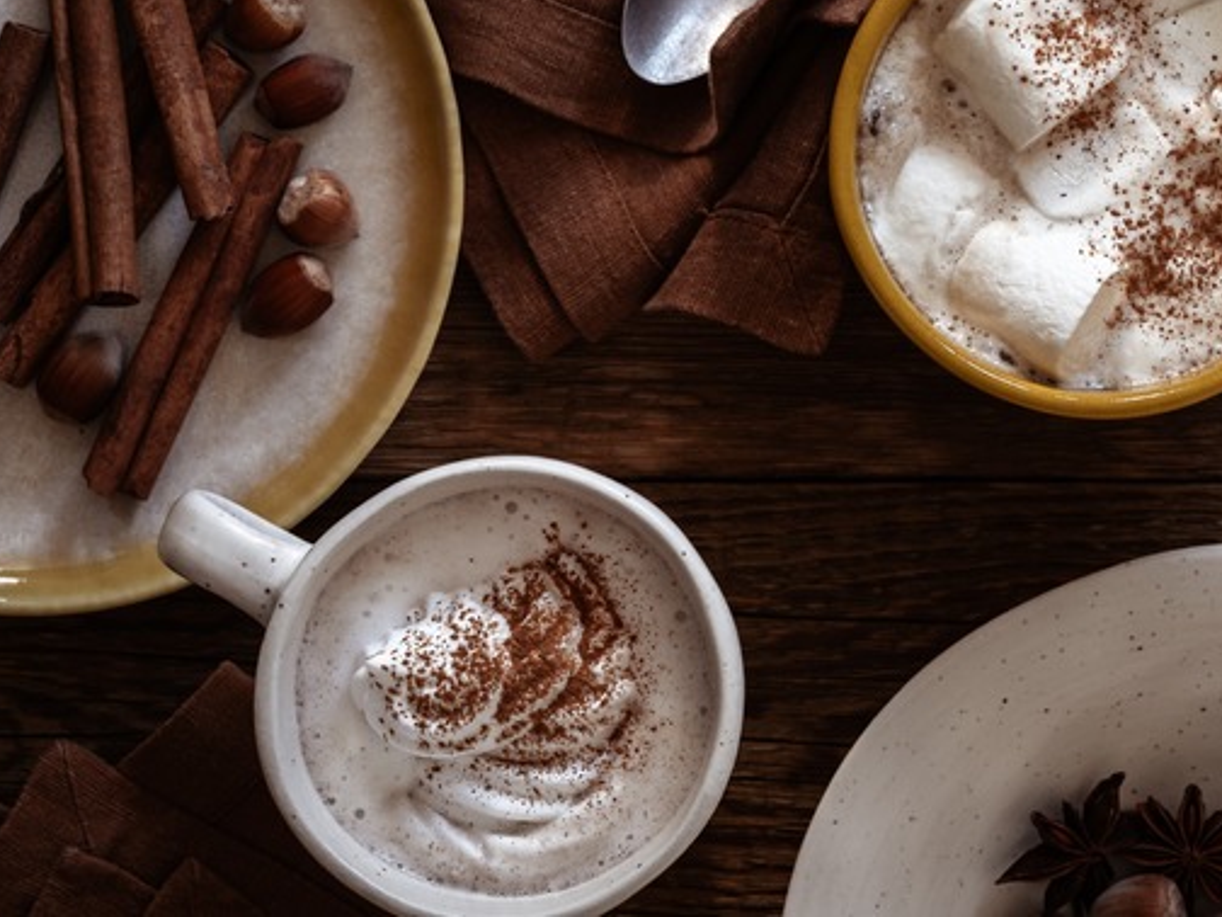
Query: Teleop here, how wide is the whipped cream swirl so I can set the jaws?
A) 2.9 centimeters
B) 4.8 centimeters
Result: B
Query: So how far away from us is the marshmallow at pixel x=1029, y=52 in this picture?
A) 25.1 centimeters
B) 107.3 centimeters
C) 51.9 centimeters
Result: C
